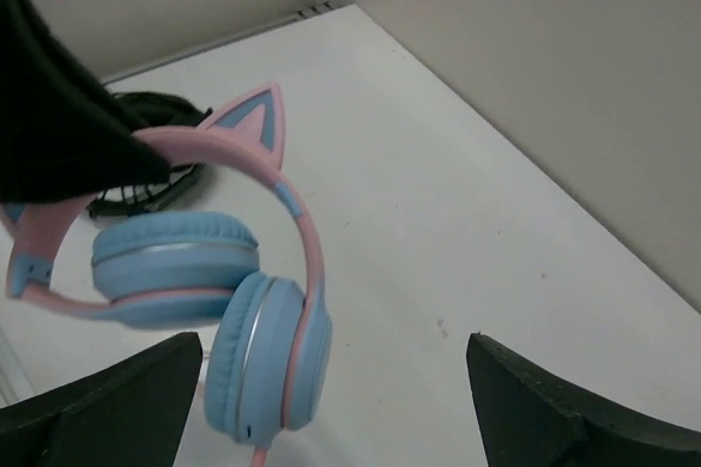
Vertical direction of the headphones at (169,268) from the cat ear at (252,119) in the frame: down
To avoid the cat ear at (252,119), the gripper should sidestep right.
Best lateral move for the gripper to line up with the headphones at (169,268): left.
